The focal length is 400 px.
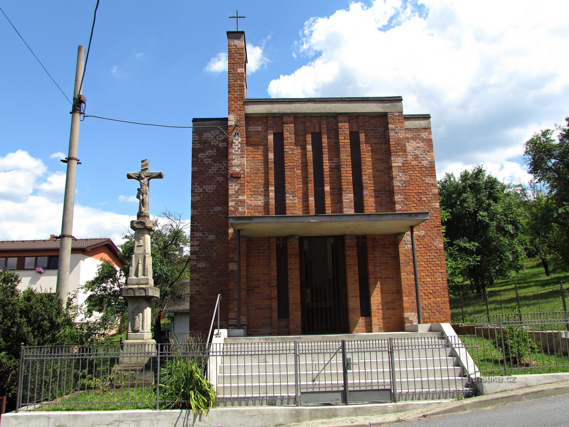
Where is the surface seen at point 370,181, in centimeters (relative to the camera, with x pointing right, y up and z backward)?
(267, 99, -1234)

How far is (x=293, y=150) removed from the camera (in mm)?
12367

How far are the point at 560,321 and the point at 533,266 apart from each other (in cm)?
4184

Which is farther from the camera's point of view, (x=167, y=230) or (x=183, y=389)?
(x=167, y=230)

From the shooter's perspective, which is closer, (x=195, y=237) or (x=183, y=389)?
(x=183, y=389)

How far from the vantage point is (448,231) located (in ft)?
98.5

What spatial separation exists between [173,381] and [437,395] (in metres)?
4.94

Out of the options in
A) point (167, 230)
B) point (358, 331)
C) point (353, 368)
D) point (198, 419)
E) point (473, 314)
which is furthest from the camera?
point (167, 230)

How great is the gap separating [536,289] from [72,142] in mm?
29766

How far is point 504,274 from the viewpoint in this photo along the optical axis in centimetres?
2850

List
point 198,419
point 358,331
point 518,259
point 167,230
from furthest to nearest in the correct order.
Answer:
1. point 518,259
2. point 167,230
3. point 358,331
4. point 198,419

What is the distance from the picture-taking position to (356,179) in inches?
490

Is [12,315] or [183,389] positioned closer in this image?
[183,389]

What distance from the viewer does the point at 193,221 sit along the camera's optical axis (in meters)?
12.6

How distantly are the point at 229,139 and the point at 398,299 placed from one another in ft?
22.9

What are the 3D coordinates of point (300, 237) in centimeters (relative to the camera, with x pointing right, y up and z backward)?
(49, -73, -1206)

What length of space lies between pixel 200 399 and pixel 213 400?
9.5 inches

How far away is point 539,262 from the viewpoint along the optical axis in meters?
45.7

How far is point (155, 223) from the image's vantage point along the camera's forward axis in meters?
10.8

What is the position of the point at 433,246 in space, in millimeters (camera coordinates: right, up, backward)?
(4564, -1028, -12219)

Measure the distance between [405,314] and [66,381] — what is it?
335 inches

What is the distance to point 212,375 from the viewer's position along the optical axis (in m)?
7.77

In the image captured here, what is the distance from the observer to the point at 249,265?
11.6m
